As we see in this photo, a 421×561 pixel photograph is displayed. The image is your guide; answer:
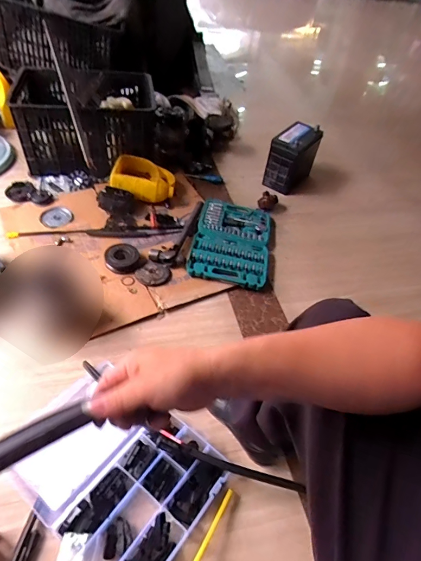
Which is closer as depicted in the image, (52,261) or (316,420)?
(316,420)

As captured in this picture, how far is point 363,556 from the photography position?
0.398m

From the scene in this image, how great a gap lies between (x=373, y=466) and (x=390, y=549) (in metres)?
0.080

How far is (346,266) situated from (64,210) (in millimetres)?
1041

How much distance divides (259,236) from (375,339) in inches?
38.01

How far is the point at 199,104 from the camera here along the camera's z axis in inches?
66.66

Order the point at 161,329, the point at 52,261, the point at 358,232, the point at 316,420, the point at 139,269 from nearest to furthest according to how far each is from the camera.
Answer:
the point at 316,420
the point at 52,261
the point at 161,329
the point at 139,269
the point at 358,232

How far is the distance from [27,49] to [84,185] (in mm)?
602

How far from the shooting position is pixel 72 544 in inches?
25.20

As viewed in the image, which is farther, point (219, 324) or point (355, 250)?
point (355, 250)

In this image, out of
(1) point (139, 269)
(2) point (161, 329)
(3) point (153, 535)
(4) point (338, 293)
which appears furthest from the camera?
(4) point (338, 293)

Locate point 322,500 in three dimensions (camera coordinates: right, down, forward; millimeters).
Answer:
(131, 258, 430)

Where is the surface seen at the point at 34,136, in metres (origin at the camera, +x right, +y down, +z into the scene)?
(-0.625, -0.509, 1.303)

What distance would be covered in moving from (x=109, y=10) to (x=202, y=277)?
1.174 m

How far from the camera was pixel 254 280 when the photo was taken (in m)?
1.156

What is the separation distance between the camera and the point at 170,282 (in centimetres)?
114.3

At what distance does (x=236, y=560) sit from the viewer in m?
0.708

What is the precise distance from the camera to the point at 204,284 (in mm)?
1134

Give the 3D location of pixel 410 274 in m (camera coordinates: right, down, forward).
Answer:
(0.752, -0.023, 1.376)

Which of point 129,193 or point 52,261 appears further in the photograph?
point 129,193

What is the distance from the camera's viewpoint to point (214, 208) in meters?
1.353

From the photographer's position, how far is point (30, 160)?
136.6 cm

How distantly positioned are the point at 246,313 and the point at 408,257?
2.642 feet
